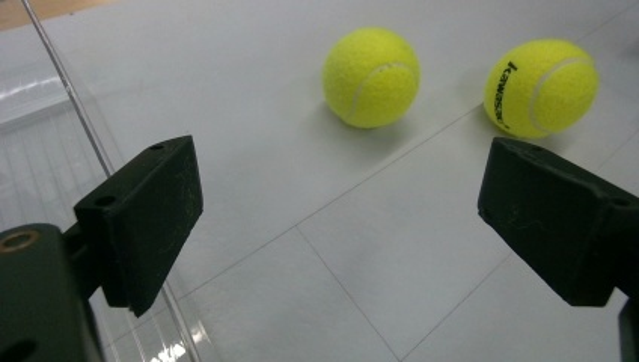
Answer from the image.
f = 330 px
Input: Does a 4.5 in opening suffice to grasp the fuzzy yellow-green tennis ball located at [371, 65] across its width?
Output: Yes
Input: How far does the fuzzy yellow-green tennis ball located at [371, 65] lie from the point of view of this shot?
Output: Around 20 cm
